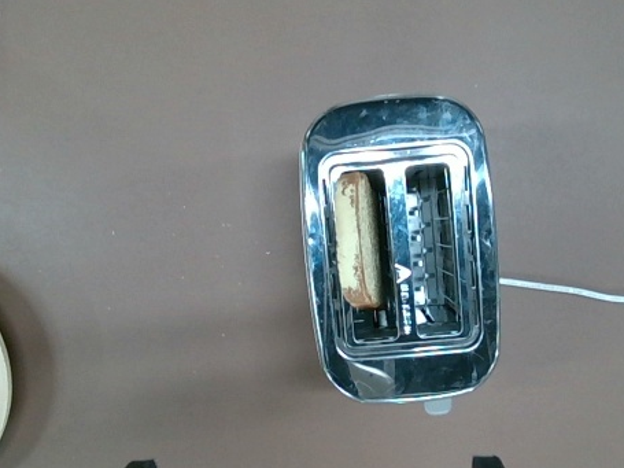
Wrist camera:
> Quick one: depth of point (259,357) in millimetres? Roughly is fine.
620 millimetres
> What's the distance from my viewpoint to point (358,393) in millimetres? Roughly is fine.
429 millimetres
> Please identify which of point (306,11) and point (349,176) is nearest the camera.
point (349,176)
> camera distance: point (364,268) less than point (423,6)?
yes
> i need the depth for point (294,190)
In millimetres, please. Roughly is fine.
614 millimetres
